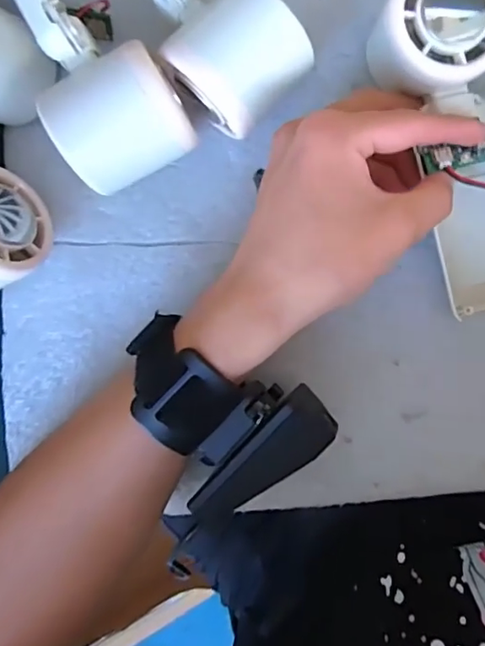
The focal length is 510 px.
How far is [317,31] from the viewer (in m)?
0.25

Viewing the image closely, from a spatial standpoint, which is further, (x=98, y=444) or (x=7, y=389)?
(x=7, y=389)

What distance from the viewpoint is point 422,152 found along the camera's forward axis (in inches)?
9.02

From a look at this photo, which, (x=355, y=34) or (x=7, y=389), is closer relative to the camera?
(x=355, y=34)

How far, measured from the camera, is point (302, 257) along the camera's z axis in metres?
0.20

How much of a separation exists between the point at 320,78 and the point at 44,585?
26.1 cm

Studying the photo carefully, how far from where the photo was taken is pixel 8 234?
27.7 centimetres

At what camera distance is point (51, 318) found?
0.28m

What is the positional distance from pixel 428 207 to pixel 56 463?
0.20m

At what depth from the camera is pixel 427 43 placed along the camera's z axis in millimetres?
201

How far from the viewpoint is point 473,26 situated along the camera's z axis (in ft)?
0.65

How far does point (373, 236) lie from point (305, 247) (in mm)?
28

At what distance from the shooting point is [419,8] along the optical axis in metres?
0.20

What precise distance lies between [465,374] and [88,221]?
210mm

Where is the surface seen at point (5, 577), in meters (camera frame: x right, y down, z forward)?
(-0.093, 0.099, 0.240)

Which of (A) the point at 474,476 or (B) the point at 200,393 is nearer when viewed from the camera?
(B) the point at 200,393

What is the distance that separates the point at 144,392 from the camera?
0.22 meters

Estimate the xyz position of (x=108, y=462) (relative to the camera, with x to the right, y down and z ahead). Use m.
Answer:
(-0.054, 0.056, 0.236)

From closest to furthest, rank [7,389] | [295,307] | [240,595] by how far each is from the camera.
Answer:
[295,307] → [7,389] → [240,595]

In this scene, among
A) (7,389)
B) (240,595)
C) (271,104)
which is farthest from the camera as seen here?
(240,595)

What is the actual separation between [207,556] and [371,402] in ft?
0.97

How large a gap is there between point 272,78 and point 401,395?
16.8 cm

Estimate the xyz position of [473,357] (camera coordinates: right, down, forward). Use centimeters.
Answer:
(11.8, 1.7, 25.6)
